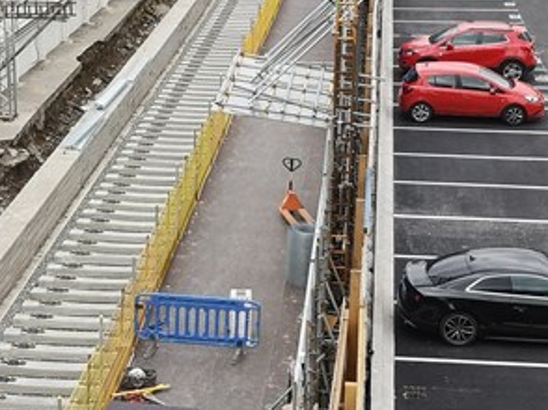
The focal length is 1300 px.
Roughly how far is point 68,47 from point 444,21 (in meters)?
10.4

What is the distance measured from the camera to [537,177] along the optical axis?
77.0 ft

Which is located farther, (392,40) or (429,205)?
(392,40)

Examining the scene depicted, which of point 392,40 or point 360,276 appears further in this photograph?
point 392,40

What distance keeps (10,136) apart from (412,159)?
24.6 feet

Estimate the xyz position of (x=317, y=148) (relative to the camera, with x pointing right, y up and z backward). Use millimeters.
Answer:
(814, 1060, -24292)

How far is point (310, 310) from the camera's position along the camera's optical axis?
1578 cm

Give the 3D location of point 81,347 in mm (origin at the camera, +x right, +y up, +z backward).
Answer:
(-2496, -1843, -16878)

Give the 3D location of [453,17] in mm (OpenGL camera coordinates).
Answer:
(4871, 5077, -35332)

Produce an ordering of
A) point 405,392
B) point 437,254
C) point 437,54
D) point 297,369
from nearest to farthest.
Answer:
1. point 297,369
2. point 405,392
3. point 437,254
4. point 437,54

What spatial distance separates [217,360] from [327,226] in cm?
358

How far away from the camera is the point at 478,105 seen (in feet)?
86.3

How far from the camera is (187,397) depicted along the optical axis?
15279 mm

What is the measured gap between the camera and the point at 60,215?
20.7 m

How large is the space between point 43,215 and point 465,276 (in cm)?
647

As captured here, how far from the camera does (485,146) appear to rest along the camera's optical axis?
25.2 meters

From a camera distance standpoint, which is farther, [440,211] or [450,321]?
[440,211]

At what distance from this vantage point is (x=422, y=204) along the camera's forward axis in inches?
875

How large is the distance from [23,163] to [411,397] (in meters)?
10.6

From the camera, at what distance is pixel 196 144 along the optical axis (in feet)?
72.1

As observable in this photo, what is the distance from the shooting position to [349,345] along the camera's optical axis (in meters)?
15.7

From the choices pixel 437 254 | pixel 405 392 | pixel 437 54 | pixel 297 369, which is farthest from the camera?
pixel 437 54

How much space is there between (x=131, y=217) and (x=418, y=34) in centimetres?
1441
